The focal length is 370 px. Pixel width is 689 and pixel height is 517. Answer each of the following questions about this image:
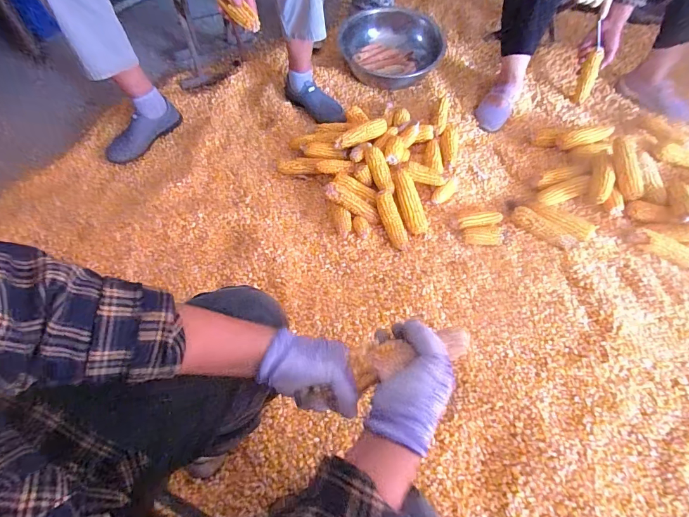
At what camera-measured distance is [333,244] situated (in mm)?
938

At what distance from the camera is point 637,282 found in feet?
2.748

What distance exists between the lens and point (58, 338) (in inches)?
11.48

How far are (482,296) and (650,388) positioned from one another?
352 millimetres

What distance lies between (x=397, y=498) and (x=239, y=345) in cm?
19.3

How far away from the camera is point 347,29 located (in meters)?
1.366

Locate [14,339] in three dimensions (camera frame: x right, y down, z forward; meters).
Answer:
(-0.230, 0.057, 0.256)

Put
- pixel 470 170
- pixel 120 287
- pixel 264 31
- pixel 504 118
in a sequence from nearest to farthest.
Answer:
pixel 120 287, pixel 470 170, pixel 504 118, pixel 264 31

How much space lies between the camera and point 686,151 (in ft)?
3.334

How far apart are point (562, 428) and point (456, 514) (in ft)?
0.819

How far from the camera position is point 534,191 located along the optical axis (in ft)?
3.297

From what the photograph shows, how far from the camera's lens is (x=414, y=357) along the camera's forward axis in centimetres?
36.1

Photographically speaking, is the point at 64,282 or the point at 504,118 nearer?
the point at 64,282

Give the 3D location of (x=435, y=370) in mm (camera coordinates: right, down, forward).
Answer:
(84, 104, 339)

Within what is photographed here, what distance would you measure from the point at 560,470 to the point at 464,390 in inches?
7.69

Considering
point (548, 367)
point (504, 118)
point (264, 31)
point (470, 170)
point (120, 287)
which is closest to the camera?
point (120, 287)

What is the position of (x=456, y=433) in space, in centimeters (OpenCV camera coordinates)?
(20.8, 32.6, 68.3)

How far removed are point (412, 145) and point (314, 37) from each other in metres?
0.430

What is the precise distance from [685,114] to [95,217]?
1.687 m

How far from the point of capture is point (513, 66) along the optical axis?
1.112m

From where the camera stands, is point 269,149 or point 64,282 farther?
point 269,149

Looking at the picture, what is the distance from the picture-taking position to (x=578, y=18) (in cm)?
134.9

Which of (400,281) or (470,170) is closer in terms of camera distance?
(400,281)
